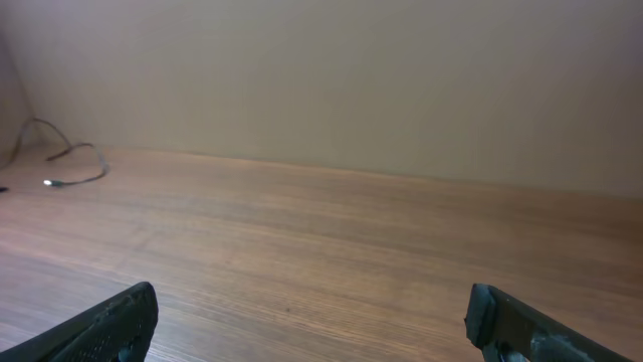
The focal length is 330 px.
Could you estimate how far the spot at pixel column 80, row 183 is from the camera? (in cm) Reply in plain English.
Roughly 63.2 centimetres from the viewpoint.

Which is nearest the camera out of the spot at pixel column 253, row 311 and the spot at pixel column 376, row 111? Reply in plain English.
The spot at pixel column 253, row 311 is in front.

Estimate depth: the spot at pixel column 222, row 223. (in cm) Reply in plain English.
48.3 centimetres.

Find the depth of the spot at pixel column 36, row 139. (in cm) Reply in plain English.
Around 88.7 centimetres.

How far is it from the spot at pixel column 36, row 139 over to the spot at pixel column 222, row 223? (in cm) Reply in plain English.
77.0 centimetres or so.

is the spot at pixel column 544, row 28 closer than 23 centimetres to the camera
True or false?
false

